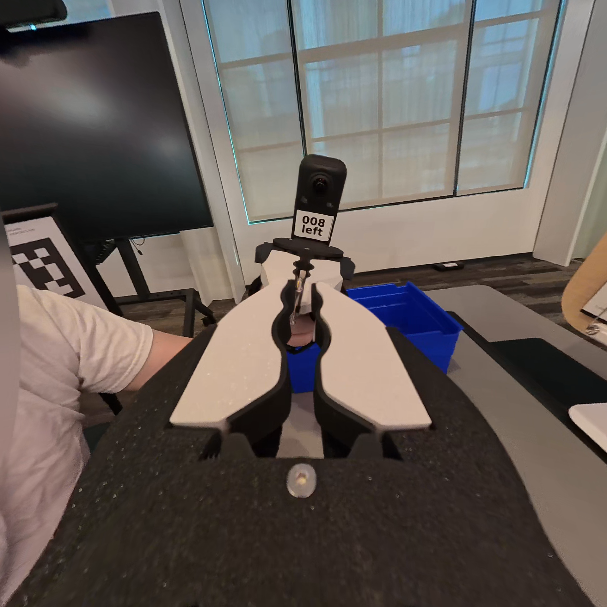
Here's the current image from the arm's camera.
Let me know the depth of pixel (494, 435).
6.1 centimetres
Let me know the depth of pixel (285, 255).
22.1 centimetres
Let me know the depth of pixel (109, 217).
150.0 centimetres
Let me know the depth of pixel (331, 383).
7.3 centimetres
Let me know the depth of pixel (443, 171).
266.8 centimetres
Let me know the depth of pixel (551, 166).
257.1 centimetres
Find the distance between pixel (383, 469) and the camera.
5.1 centimetres
